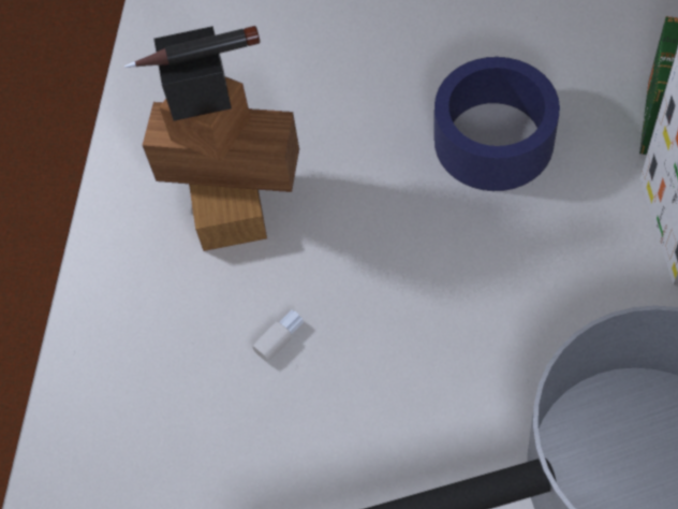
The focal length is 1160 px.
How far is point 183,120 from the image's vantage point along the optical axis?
0.834 m

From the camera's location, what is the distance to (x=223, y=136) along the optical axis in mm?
847

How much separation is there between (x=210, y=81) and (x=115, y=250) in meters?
0.199

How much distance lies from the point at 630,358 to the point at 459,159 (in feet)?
0.672

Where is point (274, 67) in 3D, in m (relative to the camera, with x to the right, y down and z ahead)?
(-0.057, -0.163, 1.010)

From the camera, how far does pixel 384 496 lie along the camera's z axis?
2.679 ft

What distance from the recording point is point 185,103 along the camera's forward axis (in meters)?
0.812

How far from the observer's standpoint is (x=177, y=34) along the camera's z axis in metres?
0.810

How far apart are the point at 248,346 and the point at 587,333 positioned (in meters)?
0.260

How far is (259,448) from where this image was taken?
841mm

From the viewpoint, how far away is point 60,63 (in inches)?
86.20

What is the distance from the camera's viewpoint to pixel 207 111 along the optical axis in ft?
2.706

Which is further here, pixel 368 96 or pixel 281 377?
pixel 368 96

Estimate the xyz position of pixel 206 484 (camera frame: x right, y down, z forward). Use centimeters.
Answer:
(-9.5, 16.5, 83.0)

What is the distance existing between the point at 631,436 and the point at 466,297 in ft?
0.528
